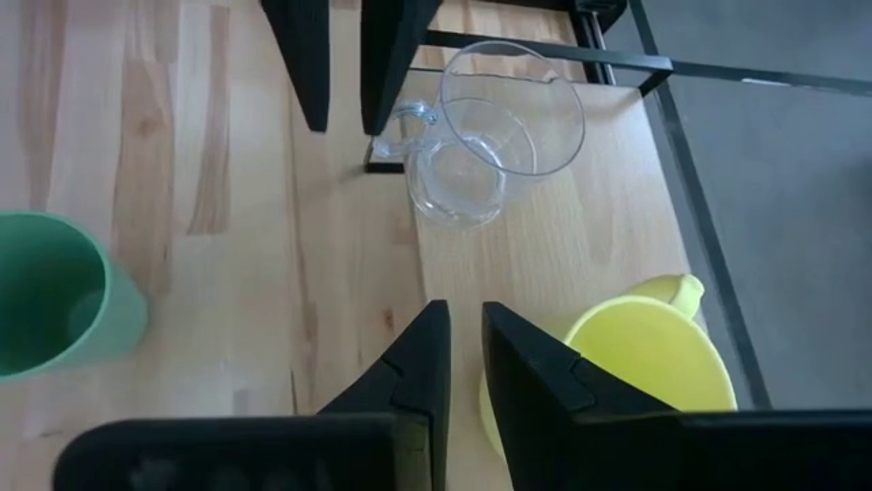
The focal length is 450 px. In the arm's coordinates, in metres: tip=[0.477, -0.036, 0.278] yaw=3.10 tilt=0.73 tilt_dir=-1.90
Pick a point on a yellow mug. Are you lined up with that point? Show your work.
Yellow mug: at (636, 334)
Where the gripper would land if lowered vertically: (360, 374)
Gap right in the picture ≈ 0.098 m
Gap up in the picture ≈ 0.008 m
Picture right, in the arm's axes = (cos(yaw), sin(yaw)) = (cos(3.10), sin(3.10)) = (-0.999, 0.042)
Picture up, in the arm's axes = (-sin(yaw), cos(yaw)) = (-0.042, -0.999)
Move = gap right × picture right + gap up × picture up = 0.098 × (-0.999, 0.042) + 0.008 × (-0.042, -0.999) = (-0.098, -0.004) m
Goal = tip + move = (0.477, -0.036) + (-0.098, -0.004) = (0.379, -0.040) m
Length of the move = √((-0.098)² + (-0.004)²) = 0.098 m
Lined up (within 0.02 m)? 0.098 ≥ 0.02, so no
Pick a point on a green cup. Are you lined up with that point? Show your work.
Green cup: at (74, 313)
Where the gripper would land if lowered vertically: (360, 374)
Gap right in the picture ≈ -0.214 m
Gap up in the picture ≈ 0.039 m
Picture right, in the arm's axes = (cos(yaw), sin(yaw)) = (cos(3.10), sin(3.10)) = (-0.999, 0.042)
Picture up, in the arm's axes = (-sin(yaw), cos(yaw)) = (-0.042, -0.999)
Move = gap right × picture right + gap up × picture up = -0.214 × (-0.999, 0.042) + 0.039 × (-0.042, -0.999) = (0.212, -0.048) m
Goal = tip + move = (0.477, -0.036) + (0.212, -0.048) = (0.689, -0.084) m
Length of the move = √(0.212² + (-0.048)²) = 0.217 m
Lined up (within 0.02 m)? 0.217 ≥ 0.02, so no
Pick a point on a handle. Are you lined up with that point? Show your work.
Handle: at (406, 109)
Where the gripper would land if lowered vertically: (360, 374)
Gap right in the picture ≈ 0.005 m
Gap up in the picture ≈ 0.152 m
Picture right, in the arm's axes = (cos(yaw), sin(yaw)) = (cos(3.10), sin(3.10)) = (-0.999, 0.042)
Picture up, in the arm's axes = (-sin(yaw), cos(yaw)) = (-0.042, -0.999)
Move = gap right × picture right + gap up × picture up = 0.005 × (-0.999, 0.042) + 0.152 × (-0.042, -0.999) = (-0.011, -0.152) m
Goal = tip + move = (0.477, -0.036) + (-0.011, -0.152) = (0.466, -0.188) m
Length of the move = √((-0.011)² + (-0.152)²) = 0.152 m
Lined up (within 0.02 m)? 0.152 ≥ 0.02, so no
